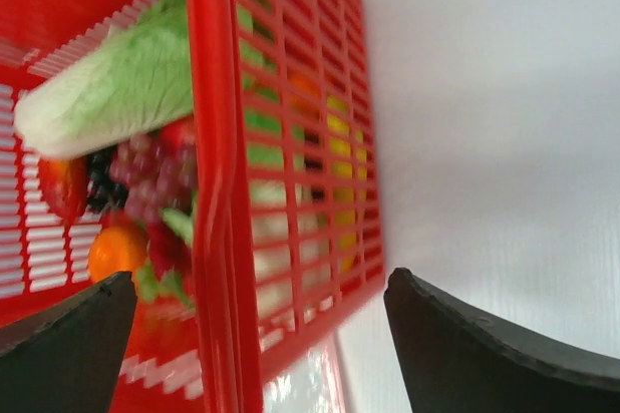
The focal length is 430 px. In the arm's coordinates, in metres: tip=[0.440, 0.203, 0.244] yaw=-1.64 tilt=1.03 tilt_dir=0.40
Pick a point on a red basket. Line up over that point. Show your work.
Red basket: pixel (211, 183)
Spot straight below the gripper: (434, 244)
Gap right in the image ≈ -0.017 m
Gap up in the image ≈ 0.032 m
Image right, in the arm's axes = (cos(yaw), sin(yaw)) = (cos(-1.64), sin(-1.64)) = (-0.069, -0.998)
Image up, in the arm's axes = (-sin(yaw), cos(yaw)) = (0.998, -0.069)
Move = gap right * image right + gap up * image up = -0.017 * (-0.069, -0.998) + 0.032 * (0.998, -0.069) = (0.033, 0.015) m
Goal = tip + move = (0.440, 0.203) + (0.033, 0.015) = (0.473, 0.218) m
Distance to move = sqrt(0.033^2 + 0.015^2) = 0.036 m
Lined up to begin with (within 0.02 m)? 0.036 >= 0.02, so no
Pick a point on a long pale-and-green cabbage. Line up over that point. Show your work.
Long pale-and-green cabbage: pixel (108, 88)
Spot straight below the gripper: (434, 244)
Gap right in the image ≈ -0.188 m
Gap up in the image ≈ 0.115 m
Image right, in the arm's axes = (cos(yaw), sin(yaw)) = (cos(-1.64), sin(-1.64)) = (-0.069, -0.998)
Image up, in the arm's axes = (-sin(yaw), cos(yaw)) = (0.998, -0.069)
Move = gap right * image right + gap up * image up = -0.188 * (-0.069, -0.998) + 0.115 * (0.998, -0.069) = (0.128, 0.180) m
Goal = tip + move = (0.440, 0.203) + (0.128, 0.180) = (0.568, 0.383) m
Distance to move = sqrt(0.128^2 + 0.180^2) = 0.221 m
Lined up to begin with (within 0.02 m)? 0.221 >= 0.02, so no
